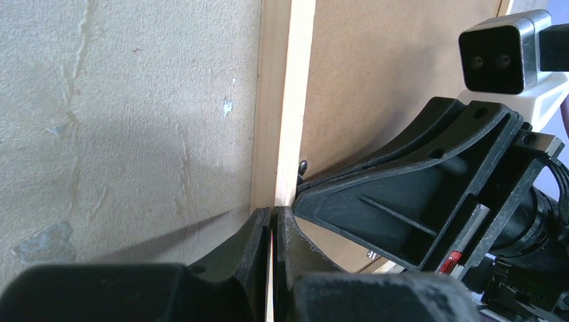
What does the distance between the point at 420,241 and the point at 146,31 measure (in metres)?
0.17

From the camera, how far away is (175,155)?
0.407 feet

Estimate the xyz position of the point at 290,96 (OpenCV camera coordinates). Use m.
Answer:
(0.001, -0.031, 0.133)

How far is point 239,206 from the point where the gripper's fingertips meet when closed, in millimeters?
21

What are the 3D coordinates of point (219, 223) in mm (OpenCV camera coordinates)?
(-36, 31, 151)

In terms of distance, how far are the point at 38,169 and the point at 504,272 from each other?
303 mm

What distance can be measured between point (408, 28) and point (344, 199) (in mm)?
137

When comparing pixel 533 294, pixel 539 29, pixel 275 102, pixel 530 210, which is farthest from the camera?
pixel 533 294

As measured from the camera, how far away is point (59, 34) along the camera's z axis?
0.09 meters

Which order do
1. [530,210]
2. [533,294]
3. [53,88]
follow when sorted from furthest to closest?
[533,294] → [530,210] → [53,88]

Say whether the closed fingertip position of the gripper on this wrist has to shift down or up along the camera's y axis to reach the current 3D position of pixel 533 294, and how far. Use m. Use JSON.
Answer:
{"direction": "down", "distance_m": 0.073}

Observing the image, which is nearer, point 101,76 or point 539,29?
point 101,76

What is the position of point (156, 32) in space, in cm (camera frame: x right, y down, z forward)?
(-4.9, -4.8, 10.5)

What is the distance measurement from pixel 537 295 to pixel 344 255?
143 mm

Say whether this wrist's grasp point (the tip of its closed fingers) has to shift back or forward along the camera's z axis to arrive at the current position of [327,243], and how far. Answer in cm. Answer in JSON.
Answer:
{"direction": "forward", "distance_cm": 6.4}

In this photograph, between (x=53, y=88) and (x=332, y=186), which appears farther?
(x=332, y=186)

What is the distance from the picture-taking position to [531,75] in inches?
6.44

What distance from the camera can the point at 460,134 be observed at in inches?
6.01

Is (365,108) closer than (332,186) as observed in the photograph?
No

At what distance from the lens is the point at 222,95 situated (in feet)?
0.43

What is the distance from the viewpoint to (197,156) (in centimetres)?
13.1

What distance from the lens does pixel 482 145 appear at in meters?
0.15

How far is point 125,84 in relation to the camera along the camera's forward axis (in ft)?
0.34

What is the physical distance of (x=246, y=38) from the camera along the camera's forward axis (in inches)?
5.18

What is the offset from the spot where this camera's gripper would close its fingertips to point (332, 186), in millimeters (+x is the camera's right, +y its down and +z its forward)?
(31, -13, 3)

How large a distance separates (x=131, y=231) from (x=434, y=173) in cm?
15.4
